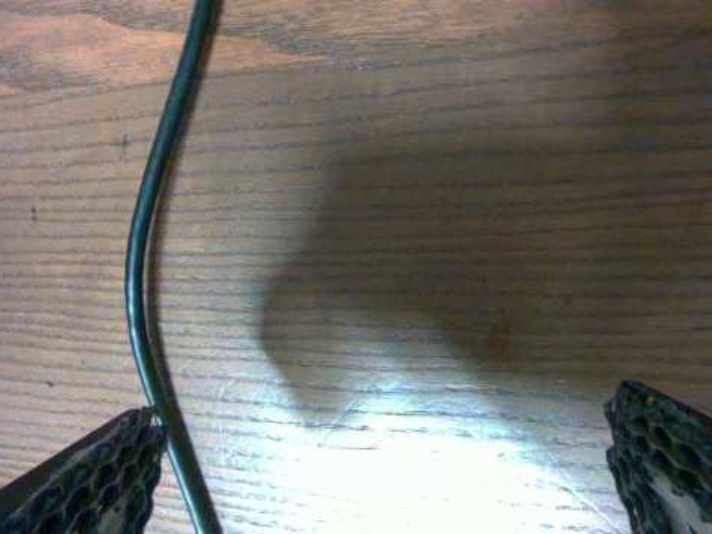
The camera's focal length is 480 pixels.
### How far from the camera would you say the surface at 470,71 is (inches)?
Around 4.4 in

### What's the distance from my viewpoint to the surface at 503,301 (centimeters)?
Around 11.3 cm

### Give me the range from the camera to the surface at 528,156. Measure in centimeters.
Around 10.9 cm

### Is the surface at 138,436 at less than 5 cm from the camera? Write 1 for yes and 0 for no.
0

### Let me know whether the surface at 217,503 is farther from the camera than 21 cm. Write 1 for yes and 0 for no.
0

